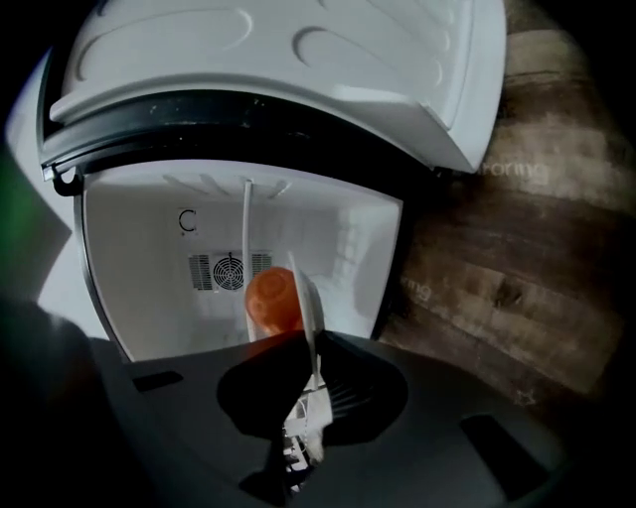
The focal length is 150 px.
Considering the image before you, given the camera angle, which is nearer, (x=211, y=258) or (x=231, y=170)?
(x=231, y=170)

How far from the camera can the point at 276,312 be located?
103 mm

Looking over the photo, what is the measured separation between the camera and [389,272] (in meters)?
0.236

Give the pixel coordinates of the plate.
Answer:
(312, 308)

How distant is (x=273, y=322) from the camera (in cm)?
10.2

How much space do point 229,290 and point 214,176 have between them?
0.926ft

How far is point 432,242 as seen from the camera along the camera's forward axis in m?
0.204

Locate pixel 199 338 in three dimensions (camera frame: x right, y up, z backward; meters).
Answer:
(-0.337, -0.237, -0.322)

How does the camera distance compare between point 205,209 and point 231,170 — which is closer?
point 231,170

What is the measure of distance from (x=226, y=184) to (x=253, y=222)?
0.150 metres

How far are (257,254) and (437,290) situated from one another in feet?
1.139

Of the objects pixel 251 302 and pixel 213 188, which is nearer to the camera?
pixel 251 302

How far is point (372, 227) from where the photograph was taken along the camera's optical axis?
245mm

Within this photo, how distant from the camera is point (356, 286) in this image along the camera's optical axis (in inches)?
11.16

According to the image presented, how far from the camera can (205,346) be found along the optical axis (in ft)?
1.092

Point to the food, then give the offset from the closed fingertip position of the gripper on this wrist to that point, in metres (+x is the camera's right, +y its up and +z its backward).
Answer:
(269, 299), offset (-0.029, 0.021, 0.002)

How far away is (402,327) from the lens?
0.253 metres

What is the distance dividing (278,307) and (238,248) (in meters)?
0.261

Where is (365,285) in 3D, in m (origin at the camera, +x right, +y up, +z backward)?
(0.085, -0.056, -0.268)
